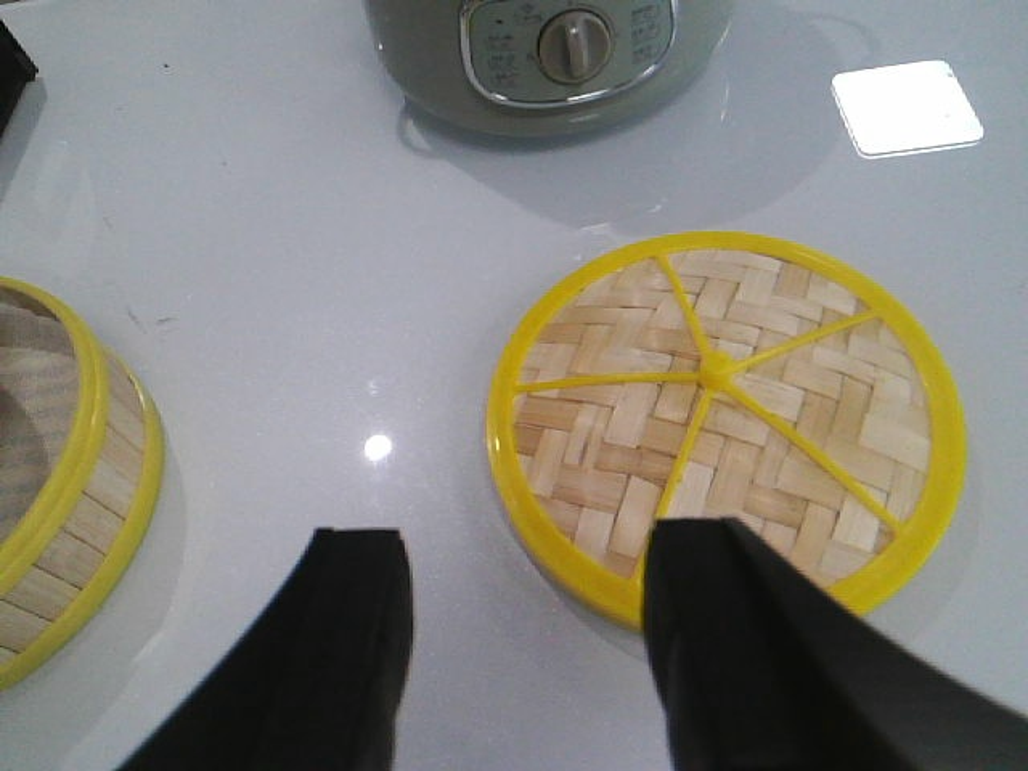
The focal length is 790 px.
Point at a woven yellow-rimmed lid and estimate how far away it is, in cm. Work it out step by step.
Pixel: (722, 402)
Opposite edges: (487, 442), (962, 412)
Apparent size = sqrt((962 - 487)^2 + (442 - 412)^2) = 476 px
Actual size ≈ 21.8 cm
Distance = focal length * actual size / apparent size = 790 * 21.8 / 476 = 36.2 cm
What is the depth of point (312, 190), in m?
0.532
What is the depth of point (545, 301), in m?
0.426
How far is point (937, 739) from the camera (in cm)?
6.3
